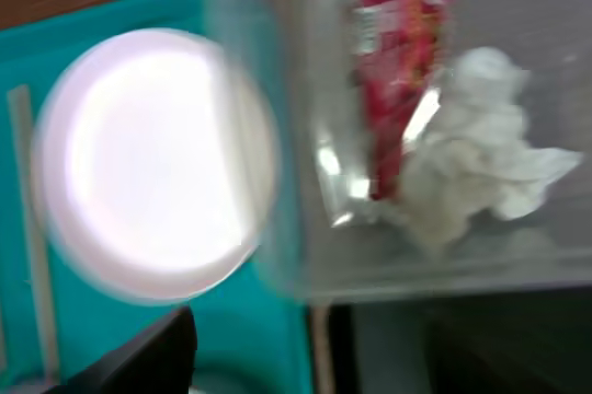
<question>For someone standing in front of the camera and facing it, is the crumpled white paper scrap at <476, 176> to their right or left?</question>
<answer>Left</answer>
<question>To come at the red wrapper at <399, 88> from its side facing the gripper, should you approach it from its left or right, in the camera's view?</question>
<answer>Left</answer>
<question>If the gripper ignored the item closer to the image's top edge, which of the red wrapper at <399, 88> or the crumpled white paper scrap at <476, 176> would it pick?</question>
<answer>The crumpled white paper scrap</answer>
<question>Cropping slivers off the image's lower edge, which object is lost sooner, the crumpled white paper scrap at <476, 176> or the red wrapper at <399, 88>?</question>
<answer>The crumpled white paper scrap</answer>
